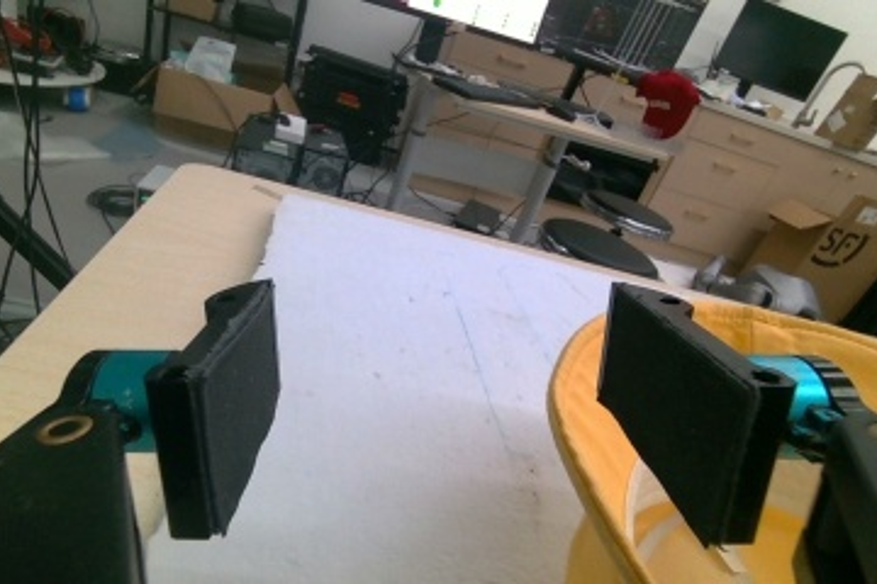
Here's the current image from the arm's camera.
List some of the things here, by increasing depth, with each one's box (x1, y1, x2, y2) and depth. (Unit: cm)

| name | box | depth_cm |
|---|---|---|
| black round stool | [541, 190, 672, 280] | 137.7 |
| black keyboard | [434, 75, 541, 109] | 144.8 |
| red cap | [636, 71, 699, 139] | 165.6 |
| cardboard box | [153, 68, 300, 148] | 239.8 |
| wooden drawer cabinet | [687, 107, 801, 161] | 279.3 |
| wooden drawer cabinet | [665, 141, 775, 209] | 293.6 |
| computer monitor | [714, 0, 848, 100] | 300.3 |
| wooden drawer cabinet | [650, 190, 763, 260] | 306.5 |

